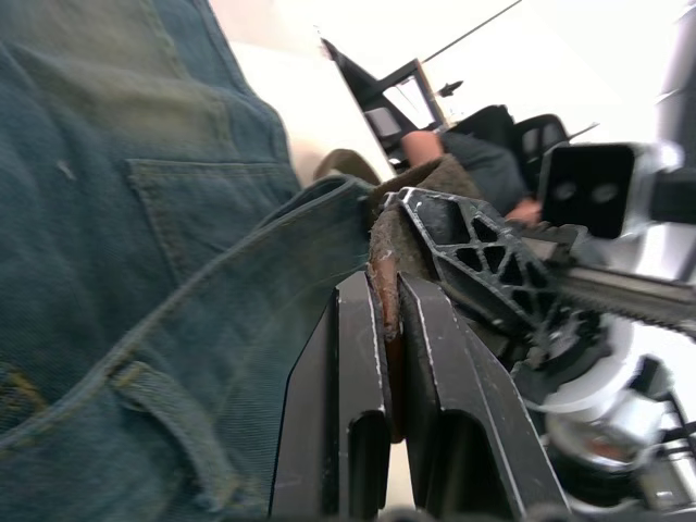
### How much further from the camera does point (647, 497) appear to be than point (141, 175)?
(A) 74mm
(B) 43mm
(B) 43mm

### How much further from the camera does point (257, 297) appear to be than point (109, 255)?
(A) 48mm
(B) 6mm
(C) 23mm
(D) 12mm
(A) 48mm

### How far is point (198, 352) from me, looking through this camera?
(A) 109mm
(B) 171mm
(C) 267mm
(B) 171mm

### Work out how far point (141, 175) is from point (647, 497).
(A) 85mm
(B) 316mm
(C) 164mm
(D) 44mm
(B) 316mm

